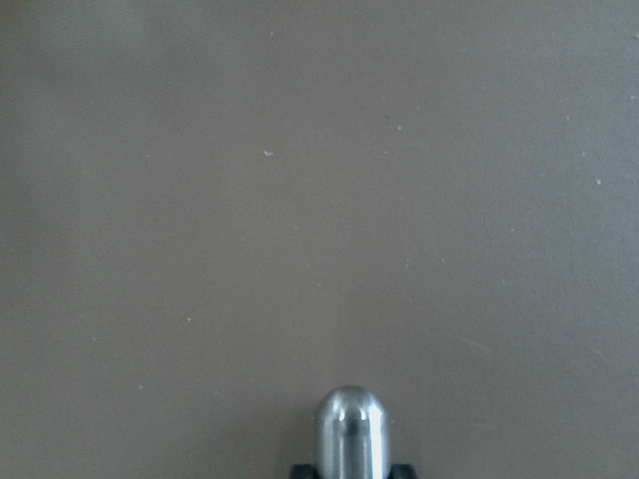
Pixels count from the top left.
Compute the depth of the spot at (x=313, y=182) in camera coordinates. Answer in cm. Reply in plain English. In camera coordinates, the spot at (x=313, y=182) has a depth of 18.2 centimeters.
I'd like to know the distance between the spot at (x=313, y=182) and the spot at (x=97, y=400). Answer in cm. Reply in plain English. A straight line from the spot at (x=313, y=182) to the spot at (x=97, y=400) would be 11.3 centimeters long.
the depth at the spot at (x=159, y=332)? Answer in cm. Reply in plain English. The range from the camera to the spot at (x=159, y=332) is 17.2 centimeters.
Depth of the spot at (x=76, y=203) from the viewer? Answer in cm. Reply in plain English. Measured from the camera, the spot at (x=76, y=203) is 17.8 centimeters away.
At what distance from the camera does the spot at (x=97, y=400) appear? Answer in cm. Reply in plain English. Along the camera's viewing axis, the spot at (x=97, y=400) is 16.8 centimeters out.
